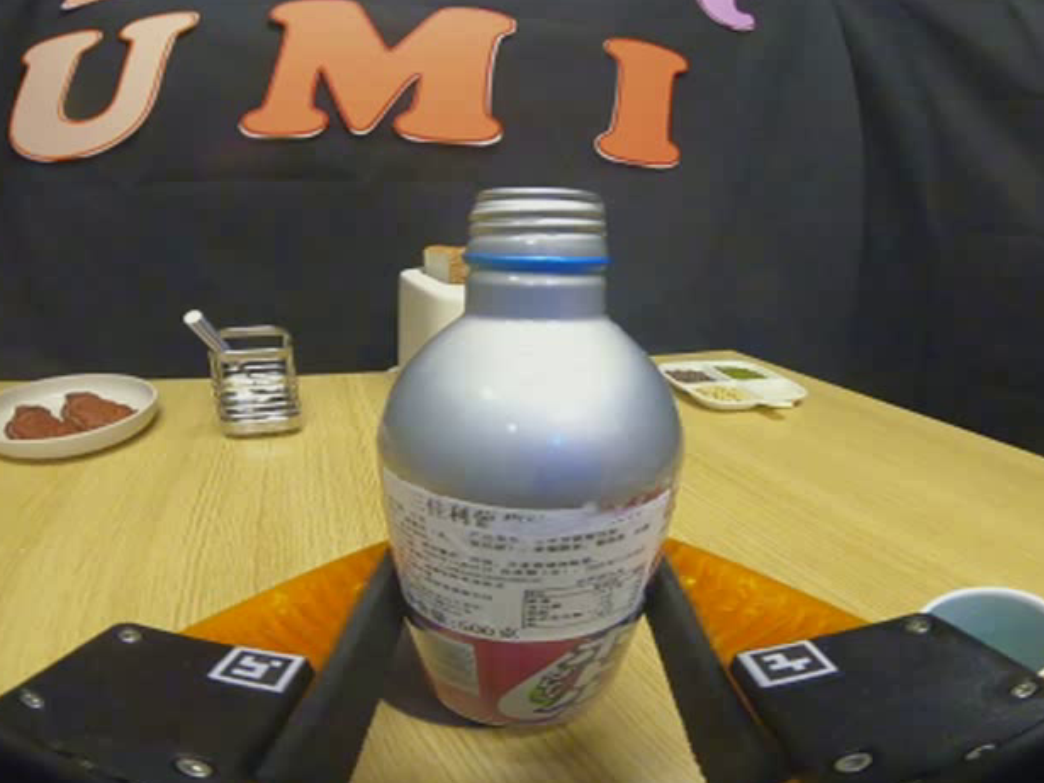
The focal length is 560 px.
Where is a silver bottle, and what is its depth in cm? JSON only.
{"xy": [533, 422], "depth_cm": 9.4}
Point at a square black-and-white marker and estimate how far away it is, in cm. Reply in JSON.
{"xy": [255, 668], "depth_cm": 6.9}
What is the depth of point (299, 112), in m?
0.527
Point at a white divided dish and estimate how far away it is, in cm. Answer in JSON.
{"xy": [119, 388], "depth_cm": 45.9}
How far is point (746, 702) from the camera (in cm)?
6.3
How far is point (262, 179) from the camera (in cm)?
54.3
